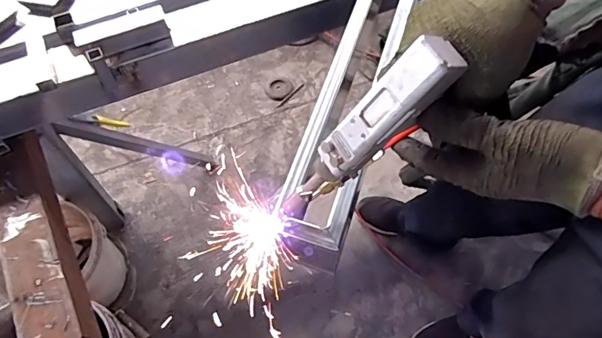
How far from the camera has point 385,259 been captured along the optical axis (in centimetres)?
131.5

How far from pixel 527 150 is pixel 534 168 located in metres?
0.01

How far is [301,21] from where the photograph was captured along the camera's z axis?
31.88 inches

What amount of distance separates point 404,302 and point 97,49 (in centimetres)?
97.9

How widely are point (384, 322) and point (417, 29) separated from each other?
101.8 centimetres

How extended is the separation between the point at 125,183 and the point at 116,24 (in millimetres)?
823

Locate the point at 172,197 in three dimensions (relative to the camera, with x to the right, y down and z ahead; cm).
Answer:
(-39.2, 8.7, 142.0)

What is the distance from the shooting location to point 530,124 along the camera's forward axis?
33.5 centimetres

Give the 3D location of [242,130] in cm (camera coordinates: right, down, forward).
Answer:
(-19.2, -12.8, 153.8)

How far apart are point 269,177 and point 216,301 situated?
0.40m

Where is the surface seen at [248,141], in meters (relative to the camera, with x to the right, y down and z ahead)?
(-0.173, -0.091, 1.519)

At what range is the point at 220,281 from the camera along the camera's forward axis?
1.30 metres

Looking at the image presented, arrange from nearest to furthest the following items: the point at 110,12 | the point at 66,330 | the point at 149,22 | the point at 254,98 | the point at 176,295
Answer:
1. the point at 66,330
2. the point at 149,22
3. the point at 110,12
4. the point at 176,295
5. the point at 254,98

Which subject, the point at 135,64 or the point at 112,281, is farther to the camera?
the point at 112,281

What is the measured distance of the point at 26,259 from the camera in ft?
2.21

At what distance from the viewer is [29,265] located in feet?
2.20

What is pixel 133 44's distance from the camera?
2.424ft

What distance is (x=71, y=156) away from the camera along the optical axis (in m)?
1.08

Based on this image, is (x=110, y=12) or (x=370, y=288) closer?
(x=110, y=12)

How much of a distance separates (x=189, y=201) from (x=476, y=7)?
46.12 inches

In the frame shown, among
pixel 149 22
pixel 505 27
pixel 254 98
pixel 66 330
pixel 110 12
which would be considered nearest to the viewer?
pixel 505 27

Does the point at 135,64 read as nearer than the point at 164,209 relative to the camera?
Yes

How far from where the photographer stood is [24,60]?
73.9 centimetres
